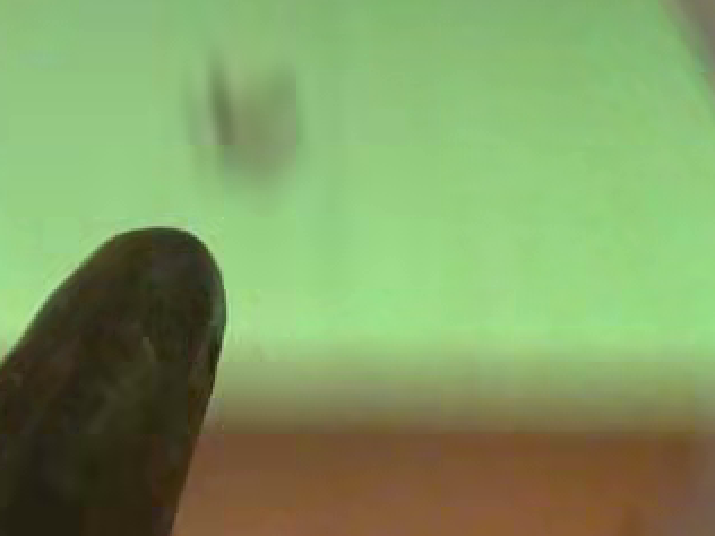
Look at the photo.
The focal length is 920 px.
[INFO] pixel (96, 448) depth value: 2.7 inches.
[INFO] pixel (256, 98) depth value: 15.7 inches.
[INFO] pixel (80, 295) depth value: 3.3 inches.
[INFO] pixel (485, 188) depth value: 14.5 inches.
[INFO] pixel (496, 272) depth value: 13.1 inches.
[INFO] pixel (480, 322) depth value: 12.4 inches.
